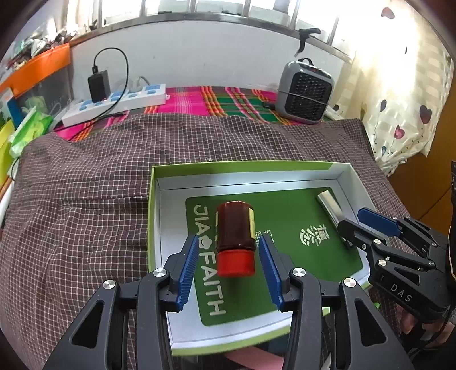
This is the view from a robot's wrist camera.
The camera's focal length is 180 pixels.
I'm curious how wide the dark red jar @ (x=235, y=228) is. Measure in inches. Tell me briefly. I'd put it at 1.1 inches.
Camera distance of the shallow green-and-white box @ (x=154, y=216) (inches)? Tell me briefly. The camera is 5.1 inches from the shallow green-and-white box @ (x=154, y=216).
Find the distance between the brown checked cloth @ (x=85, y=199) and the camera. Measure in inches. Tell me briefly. That's 5.7 inches.
